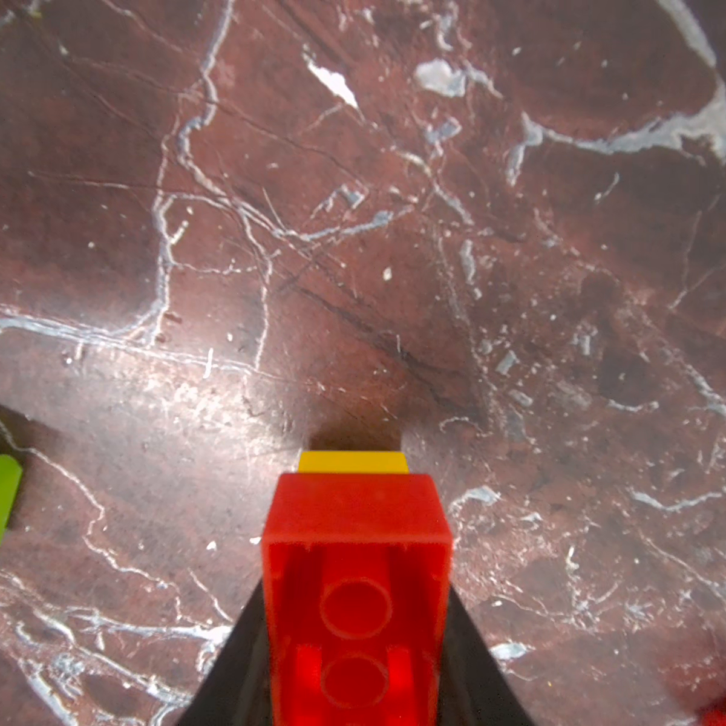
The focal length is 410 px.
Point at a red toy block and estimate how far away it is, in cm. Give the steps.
Position in the image: (358, 540)
Opposite edges: (265, 599), (446, 599)
Apparent span = 446 - 265 = 181 px
True span ~ 3.1 cm
Distance = focal length * true span / apparent span = 410 * 3.1 / 181 = 7.0 cm
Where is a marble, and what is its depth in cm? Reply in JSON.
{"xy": [548, 243], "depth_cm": 11.5}
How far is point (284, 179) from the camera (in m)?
0.110
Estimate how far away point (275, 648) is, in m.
0.074
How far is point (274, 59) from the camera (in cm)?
10.3
